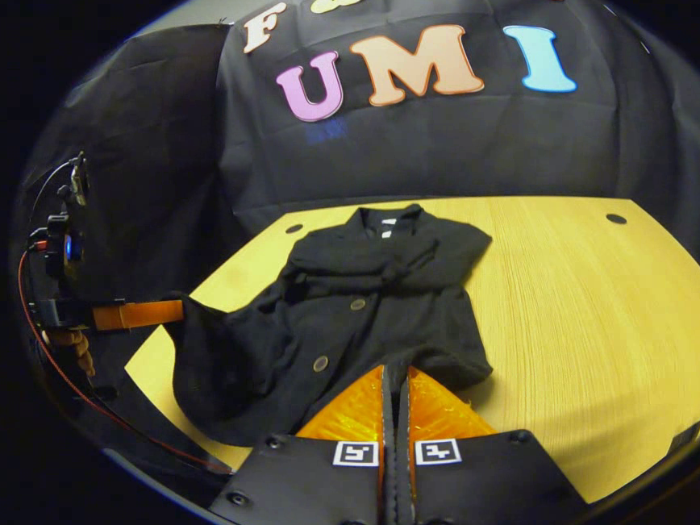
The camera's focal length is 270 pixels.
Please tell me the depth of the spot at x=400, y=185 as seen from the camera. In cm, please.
Approx. 86.0 centimeters.
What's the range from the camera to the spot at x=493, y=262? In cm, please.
Approx. 36.4 centimeters.
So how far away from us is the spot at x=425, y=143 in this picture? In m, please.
Approx. 0.731 meters.
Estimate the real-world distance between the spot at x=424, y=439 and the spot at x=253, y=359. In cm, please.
Approx. 27.4 centimeters.
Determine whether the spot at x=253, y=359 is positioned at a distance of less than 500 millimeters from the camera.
Yes.
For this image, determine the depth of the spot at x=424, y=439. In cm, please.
Approx. 7.0 centimeters.
